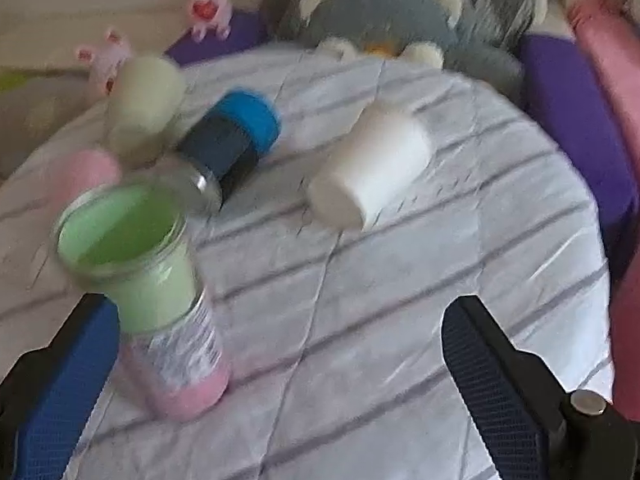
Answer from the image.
Which side of the small pink cup at <83, 174> would I tap, left or right as seen in the image, to move it farther from the white paper cup at <369, 168>?
=> Right.
To protect a centred gripper from the small pink cup at <83, 174>, on which side should a bumper pad go, right or left?
=> Left.
Which has less clearance from the photo's bottom edge, the small pink cup at <83, 174> or the pale green cup at <145, 101>?
=> The small pink cup.
